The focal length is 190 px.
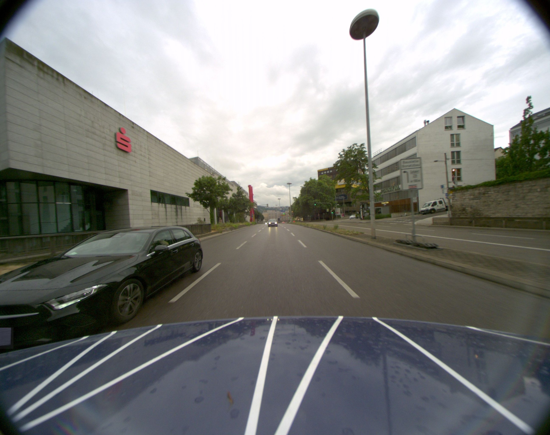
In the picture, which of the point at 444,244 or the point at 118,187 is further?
the point at 118,187

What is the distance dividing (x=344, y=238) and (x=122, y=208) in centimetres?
2165

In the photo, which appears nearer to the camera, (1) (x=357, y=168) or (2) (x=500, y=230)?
(2) (x=500, y=230)

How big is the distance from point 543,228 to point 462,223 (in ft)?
17.3

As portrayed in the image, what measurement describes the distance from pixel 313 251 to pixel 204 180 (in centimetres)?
2302

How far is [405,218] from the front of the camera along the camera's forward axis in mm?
29047

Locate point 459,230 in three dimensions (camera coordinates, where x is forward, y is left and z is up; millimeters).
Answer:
(14466, -13711, -780)

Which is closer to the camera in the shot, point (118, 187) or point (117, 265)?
point (117, 265)

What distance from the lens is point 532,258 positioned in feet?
19.3

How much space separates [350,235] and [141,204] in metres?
21.7

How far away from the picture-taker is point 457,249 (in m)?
7.66

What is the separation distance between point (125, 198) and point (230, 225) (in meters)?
11.1

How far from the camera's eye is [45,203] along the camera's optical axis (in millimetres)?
15095

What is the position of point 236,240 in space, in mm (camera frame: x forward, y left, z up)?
(14004, 2896, -1533)

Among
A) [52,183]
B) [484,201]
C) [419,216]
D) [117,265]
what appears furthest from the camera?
[419,216]

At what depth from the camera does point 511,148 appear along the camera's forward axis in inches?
821

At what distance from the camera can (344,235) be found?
1320 cm

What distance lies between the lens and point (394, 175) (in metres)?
45.7

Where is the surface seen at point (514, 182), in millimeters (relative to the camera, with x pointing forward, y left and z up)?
(16712, -20638, 3245)

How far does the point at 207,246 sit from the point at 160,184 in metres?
18.5

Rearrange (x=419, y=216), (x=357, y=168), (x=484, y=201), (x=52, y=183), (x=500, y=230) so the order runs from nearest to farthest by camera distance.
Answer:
(x=500, y=230) < (x=52, y=183) < (x=484, y=201) < (x=419, y=216) < (x=357, y=168)

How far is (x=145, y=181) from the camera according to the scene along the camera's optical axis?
2232 centimetres

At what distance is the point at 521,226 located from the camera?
13.2 metres
